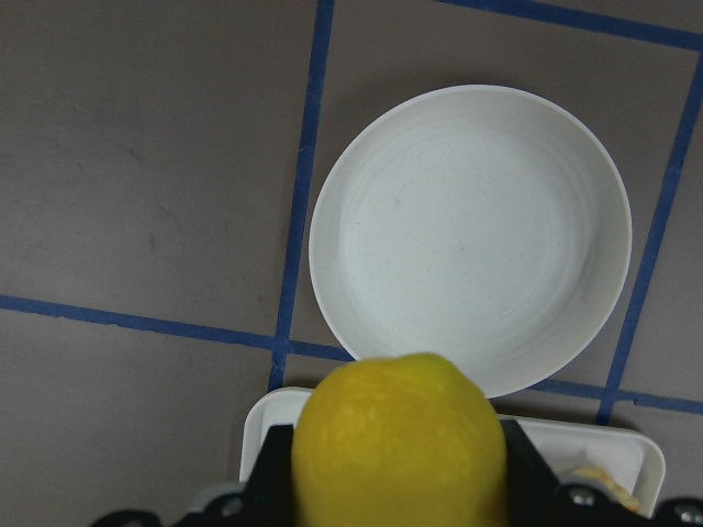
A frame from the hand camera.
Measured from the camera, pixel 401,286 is 13.6 inches away.
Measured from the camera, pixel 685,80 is 12.5 inches away.
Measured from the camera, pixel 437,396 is 5.2 inches away.
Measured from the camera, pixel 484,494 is 5.0 inches away.
